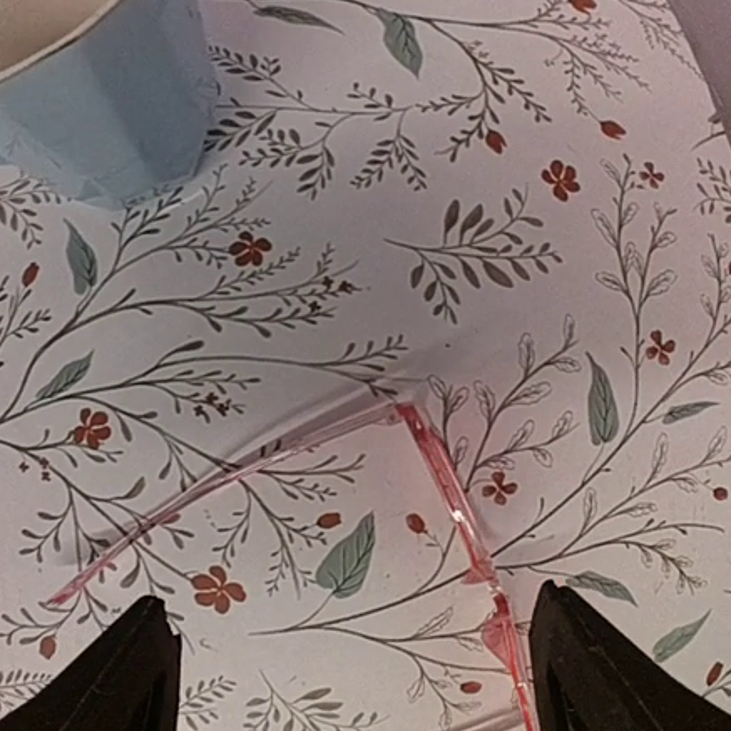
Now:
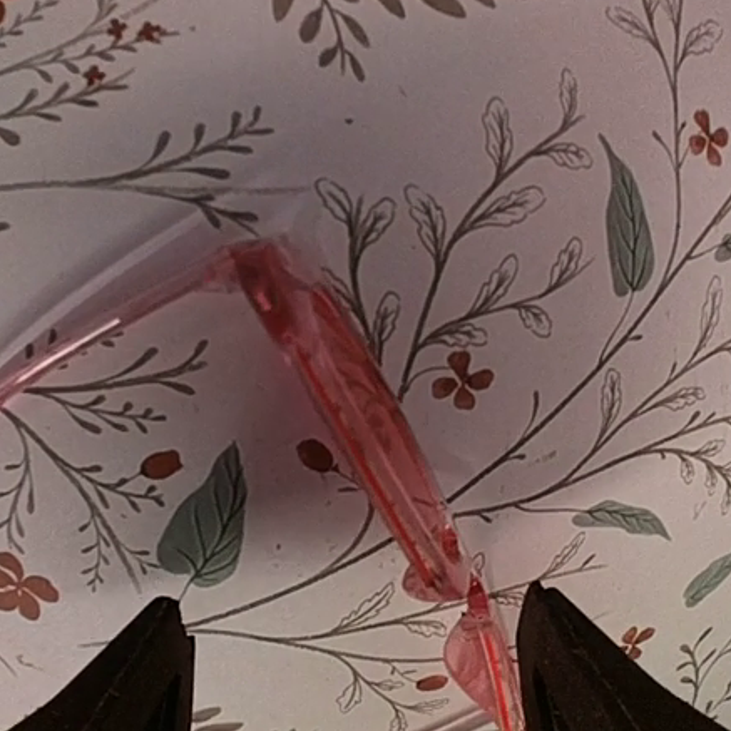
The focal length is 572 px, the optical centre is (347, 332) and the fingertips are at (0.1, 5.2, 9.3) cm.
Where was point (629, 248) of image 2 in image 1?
[602, 417]
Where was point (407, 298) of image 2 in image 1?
[471, 441]
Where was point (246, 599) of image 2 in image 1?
[363, 609]
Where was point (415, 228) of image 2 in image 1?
[478, 404]
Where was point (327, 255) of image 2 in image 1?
[431, 415]
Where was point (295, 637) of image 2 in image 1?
[389, 639]
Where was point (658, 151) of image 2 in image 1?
[623, 358]
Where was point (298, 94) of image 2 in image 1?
[422, 329]
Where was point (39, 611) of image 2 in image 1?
[228, 607]
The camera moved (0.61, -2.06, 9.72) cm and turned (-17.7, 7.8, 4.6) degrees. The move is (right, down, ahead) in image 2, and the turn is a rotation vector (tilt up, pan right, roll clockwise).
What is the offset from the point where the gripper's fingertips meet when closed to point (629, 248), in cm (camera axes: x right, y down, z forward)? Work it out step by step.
Same point in image 1: (602, 417)
Lens distortion: large, but it mostly cancels out here
Without the rotation = (602, 417) rotated by (17.7, -7.8, -4.6) degrees = (513, 222)
Parallax in x = 513 − 629 = -116 px
Pixels from centre = 513 − 347 = 166 px
Depth = (focal length × move right − pixels from centre × move ahead) / parallax = (572 × 0.61 − 166 × 9.72) / (-116) = (348.92 − 1613.52) / (-116) = -1264.6 / (-116) = 10.9 cm
Right of the camera ≈ 5.9 cm
Down from the camera ≈ -1.8 cm
Offset = (right, down, depth) − fingertips = (5.9, -1.8, 10.9) − (0.1, 5.2, 9.3) = (5.8, -7.0, 1.6) cm
If I closed now, would that point be between the fingertips? no
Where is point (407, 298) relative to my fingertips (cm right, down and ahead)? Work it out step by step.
Same point in image 1: (471, 441)
Lens distortion: too large to triangulate
Depth by eye ≈ 11.0 cm
Right of the camera = (x − centre x) × depth / focal length = (407 − 347) × 11.0 / 572 = 1.2 cm
Down from the camera = (y − centre y) × depth / focal length = (298 − 332) × 11.0 / 572 = -0.7 cm
Offset = (right, down, depth) − fingertips = (1.2, -0.7, 11.0) − (0.1, 5.2, 9.3) = (1.1, -5.9, 1.7) cm
If I closed now, would that point be between the fingertips? no
